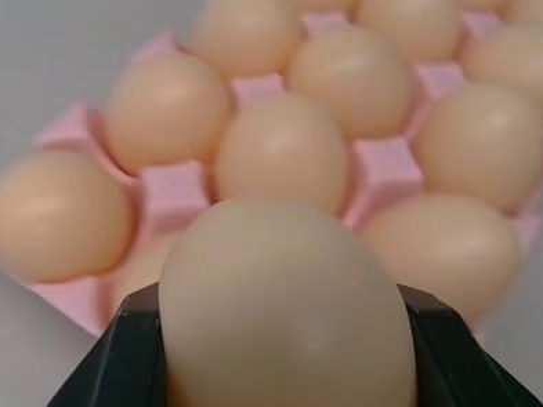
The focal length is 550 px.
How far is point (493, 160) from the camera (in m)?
0.154
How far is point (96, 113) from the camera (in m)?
0.181
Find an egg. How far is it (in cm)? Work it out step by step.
Position in the image: (285, 326)
Edges: (168, 374), (413, 355)
Size in the image = sqrt((413 - 168)**2 + (374 - 355)**2) = 246 px
Actual size ~ 3.3 cm
Depth = focal length * actual size / size in the image = 550 * 3.3 / 246 = 7.4 cm
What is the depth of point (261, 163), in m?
0.147
